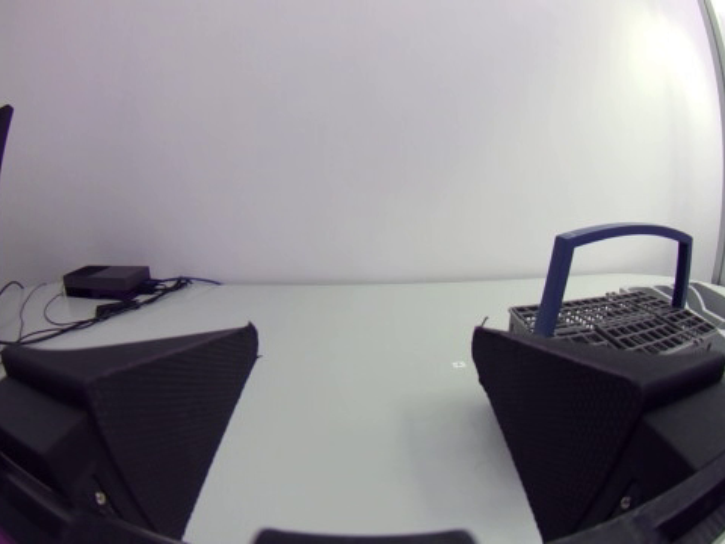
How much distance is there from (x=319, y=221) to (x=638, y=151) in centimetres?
95.7

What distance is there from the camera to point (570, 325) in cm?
27.8

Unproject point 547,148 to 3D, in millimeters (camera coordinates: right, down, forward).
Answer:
(469, -303, 734)

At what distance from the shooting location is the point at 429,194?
76.3 cm

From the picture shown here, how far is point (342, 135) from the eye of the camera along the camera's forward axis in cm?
71.7

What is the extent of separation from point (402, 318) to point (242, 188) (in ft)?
1.528

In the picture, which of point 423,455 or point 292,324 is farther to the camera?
point 292,324

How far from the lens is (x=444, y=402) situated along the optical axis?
372 mm

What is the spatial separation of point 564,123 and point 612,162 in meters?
0.205

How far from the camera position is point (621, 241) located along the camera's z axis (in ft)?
2.672

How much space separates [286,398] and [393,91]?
65.2cm

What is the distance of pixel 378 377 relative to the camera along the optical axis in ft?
1.412

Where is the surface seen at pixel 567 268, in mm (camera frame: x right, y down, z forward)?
(161, 0, 235)

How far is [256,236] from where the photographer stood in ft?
2.558

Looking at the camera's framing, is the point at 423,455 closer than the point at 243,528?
No

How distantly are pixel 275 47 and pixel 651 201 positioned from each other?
116.9 cm

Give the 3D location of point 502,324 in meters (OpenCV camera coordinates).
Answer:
(0.246, 0.095, 0.566)

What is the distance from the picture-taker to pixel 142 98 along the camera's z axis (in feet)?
2.165

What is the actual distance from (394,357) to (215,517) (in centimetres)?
32.7

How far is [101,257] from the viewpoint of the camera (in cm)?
77.9

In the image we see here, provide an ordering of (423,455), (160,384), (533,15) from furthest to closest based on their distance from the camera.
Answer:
1. (533,15)
2. (423,455)
3. (160,384)

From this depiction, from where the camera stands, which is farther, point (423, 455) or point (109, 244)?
point (109, 244)

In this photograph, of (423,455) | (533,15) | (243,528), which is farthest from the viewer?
(533,15)
